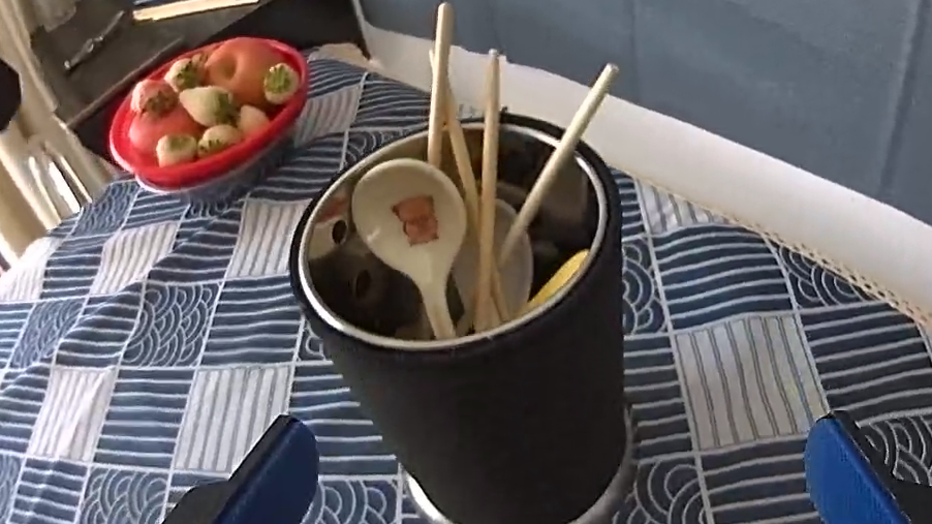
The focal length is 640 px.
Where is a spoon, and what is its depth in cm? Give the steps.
Pixel: (408, 209)
Edges: (392, 268), (466, 212)
Size in pixels = √((466 - 392)² + (268 - 212)²) = 93 px
Actual size ≈ 3.5 cm
Distance from the camera = focal length · actual size / size in pixels = 640 · 3.5 / 93 = 24.1 cm
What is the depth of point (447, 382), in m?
0.168
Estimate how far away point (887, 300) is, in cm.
34.1
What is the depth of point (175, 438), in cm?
32.4
